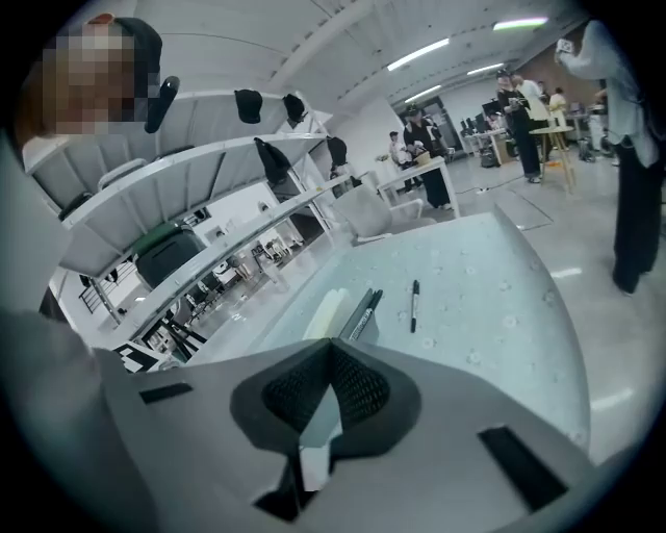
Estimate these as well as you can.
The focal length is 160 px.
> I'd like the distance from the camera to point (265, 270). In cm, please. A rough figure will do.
About 75 cm from the camera.
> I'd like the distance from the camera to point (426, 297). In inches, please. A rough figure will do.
Looks like 12 in.
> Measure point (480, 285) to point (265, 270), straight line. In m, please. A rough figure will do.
Approximately 0.81 m.
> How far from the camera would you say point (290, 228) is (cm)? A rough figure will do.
About 384 cm.
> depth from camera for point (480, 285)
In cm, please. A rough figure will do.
Point (480, 285) sits about 25 cm away.
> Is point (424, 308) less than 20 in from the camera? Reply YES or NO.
YES
